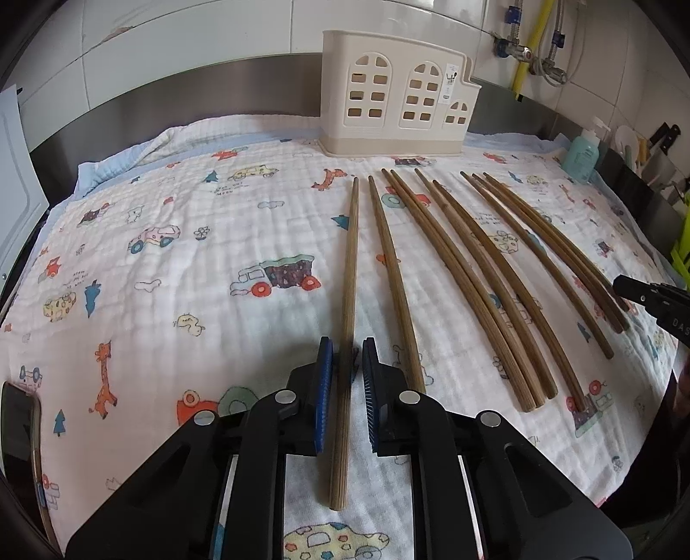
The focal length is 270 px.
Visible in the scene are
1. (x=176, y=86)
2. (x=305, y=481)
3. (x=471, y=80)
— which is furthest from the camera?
(x=471, y=80)

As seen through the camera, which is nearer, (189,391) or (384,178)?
(189,391)

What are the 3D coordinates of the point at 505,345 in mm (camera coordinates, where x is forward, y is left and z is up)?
(131, -91, -39)

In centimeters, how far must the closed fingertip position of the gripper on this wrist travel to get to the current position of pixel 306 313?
2.9

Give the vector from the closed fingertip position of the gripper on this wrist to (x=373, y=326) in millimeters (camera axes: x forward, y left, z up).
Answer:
(9, -14, 9)

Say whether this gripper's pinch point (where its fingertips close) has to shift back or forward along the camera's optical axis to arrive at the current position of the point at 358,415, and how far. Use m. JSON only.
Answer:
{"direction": "back", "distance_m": 0.022}

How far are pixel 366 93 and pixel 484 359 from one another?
0.252m

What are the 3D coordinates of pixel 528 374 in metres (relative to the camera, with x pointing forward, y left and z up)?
(0.120, -0.103, -0.055)

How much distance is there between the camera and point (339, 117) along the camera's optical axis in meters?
0.235

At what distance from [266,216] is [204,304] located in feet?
0.278

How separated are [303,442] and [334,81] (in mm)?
276

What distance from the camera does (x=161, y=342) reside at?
118 millimetres

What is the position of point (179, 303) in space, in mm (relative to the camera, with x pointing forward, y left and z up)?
(136, 101, -15)

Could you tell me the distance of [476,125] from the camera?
410 mm

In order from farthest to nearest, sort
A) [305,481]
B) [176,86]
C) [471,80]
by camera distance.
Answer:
[471,80] > [176,86] > [305,481]

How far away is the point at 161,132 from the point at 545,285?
0.482 m

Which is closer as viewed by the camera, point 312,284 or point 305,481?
point 305,481

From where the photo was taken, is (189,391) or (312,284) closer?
(189,391)

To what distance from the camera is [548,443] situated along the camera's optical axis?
93mm

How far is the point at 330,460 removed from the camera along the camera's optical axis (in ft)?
0.308

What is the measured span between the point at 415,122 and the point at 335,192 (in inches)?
5.43

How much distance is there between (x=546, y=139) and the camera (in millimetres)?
472

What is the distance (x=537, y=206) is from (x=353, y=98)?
24.3 centimetres

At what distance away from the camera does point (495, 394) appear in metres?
0.116

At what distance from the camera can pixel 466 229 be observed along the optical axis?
0.637 ft

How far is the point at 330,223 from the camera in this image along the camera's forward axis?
7.50 inches

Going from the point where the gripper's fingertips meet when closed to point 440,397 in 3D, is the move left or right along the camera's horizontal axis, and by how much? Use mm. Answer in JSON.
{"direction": "right", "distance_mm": 45}
